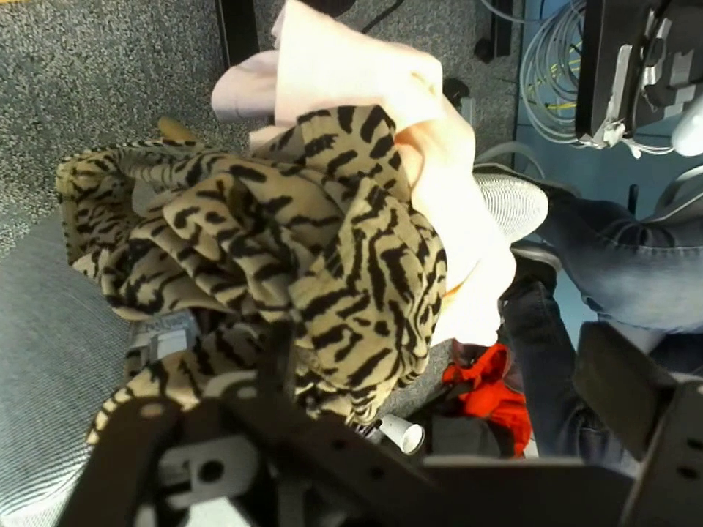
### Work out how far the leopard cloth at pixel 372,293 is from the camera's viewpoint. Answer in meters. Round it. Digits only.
0.16

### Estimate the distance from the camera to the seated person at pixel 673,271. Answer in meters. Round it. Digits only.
0.79

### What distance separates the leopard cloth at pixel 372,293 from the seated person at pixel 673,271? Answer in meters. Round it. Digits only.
0.78

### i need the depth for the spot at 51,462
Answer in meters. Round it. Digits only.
0.23

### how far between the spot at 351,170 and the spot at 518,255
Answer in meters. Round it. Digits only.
1.06

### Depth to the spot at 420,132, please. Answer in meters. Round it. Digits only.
0.22

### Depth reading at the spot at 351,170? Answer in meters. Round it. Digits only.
0.19

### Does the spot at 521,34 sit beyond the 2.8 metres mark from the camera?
Nope

